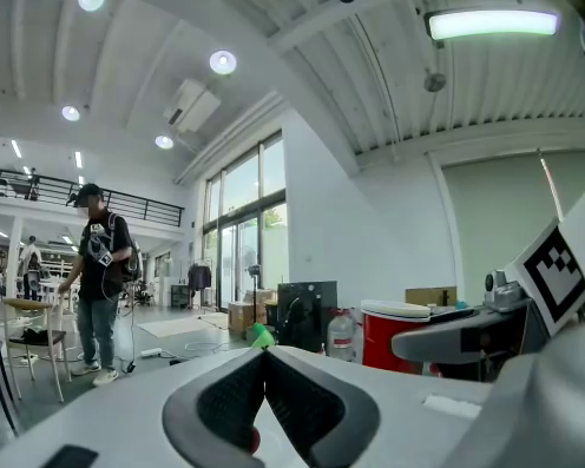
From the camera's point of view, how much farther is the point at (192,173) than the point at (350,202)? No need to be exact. 2.8 m
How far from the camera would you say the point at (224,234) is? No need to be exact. 4.6 m
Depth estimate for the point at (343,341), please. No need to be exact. 1.6 m
